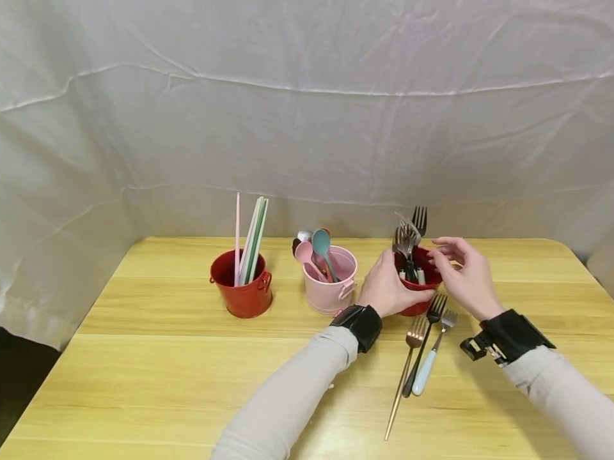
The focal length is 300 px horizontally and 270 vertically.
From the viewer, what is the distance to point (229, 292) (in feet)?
1.774

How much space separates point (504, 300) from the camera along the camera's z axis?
23.65 inches

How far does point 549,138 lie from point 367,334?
450 millimetres

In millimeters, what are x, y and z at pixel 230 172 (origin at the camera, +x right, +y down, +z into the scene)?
(-143, -117, 567)

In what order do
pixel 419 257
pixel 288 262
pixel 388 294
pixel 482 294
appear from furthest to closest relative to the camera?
1. pixel 288 262
2. pixel 419 257
3. pixel 388 294
4. pixel 482 294

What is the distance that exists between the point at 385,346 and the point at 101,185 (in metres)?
0.598

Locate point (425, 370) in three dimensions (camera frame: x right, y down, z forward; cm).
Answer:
(19.0, 24.9, 49.1)

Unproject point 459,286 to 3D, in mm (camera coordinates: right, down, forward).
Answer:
(214, 88, 429)

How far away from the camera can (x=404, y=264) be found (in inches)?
21.82

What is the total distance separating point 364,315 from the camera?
42.5 centimetres

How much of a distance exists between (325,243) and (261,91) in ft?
0.941

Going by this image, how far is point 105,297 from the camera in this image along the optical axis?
61.5 centimetres

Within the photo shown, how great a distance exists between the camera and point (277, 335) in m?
0.546

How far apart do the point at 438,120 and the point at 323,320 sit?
42.5 centimetres

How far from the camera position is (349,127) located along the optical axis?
49.0 cm

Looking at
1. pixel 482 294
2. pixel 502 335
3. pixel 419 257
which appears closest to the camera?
pixel 502 335

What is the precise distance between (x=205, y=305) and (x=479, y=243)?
621 mm

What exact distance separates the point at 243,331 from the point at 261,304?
0.060 metres

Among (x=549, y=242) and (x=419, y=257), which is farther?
(x=549, y=242)

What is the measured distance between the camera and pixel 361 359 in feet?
1.684

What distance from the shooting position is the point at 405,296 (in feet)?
1.580

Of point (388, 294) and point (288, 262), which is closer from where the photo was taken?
point (388, 294)

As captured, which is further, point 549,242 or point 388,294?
point 549,242
